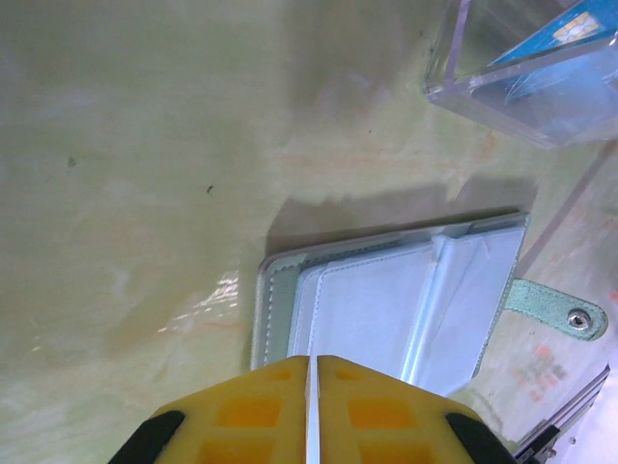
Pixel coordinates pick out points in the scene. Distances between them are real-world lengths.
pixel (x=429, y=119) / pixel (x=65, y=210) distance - 10.8 cm.
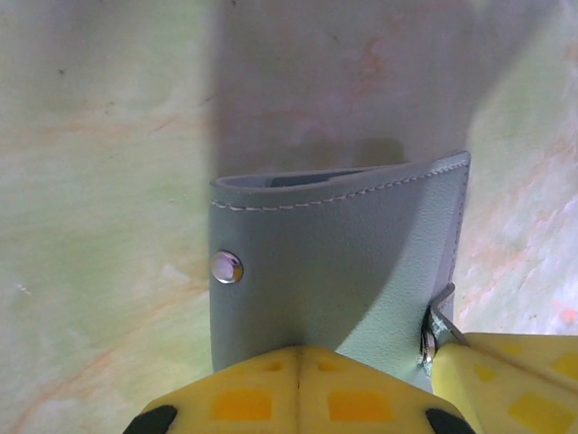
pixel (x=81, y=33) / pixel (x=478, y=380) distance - 10.3 cm.
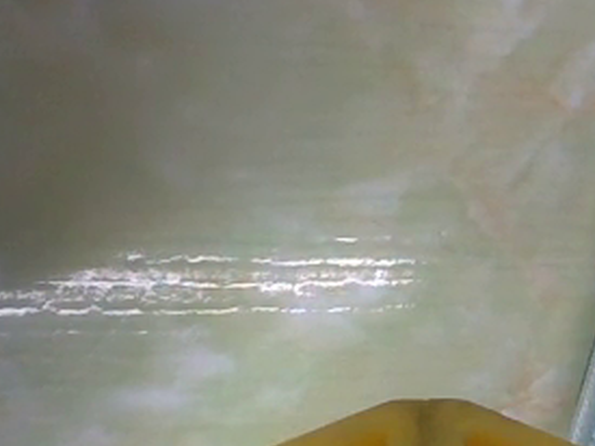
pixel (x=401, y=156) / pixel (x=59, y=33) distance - 5.0 cm.
